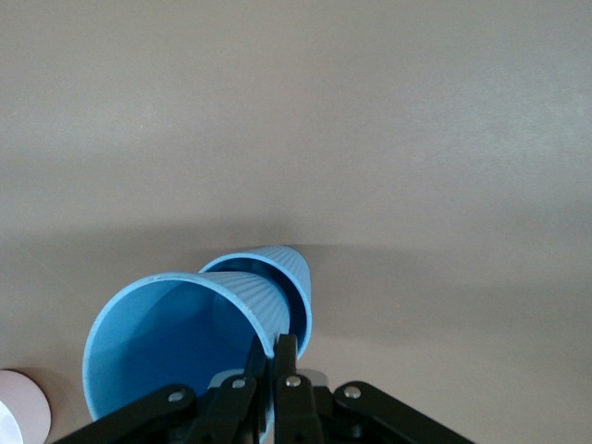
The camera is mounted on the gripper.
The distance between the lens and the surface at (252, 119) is 12 in.
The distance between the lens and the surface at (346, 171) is 12 in.
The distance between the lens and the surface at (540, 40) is 11 in.
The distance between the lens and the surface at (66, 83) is 13 in.
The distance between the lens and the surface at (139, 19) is 13 in.
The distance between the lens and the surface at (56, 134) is 14 in.
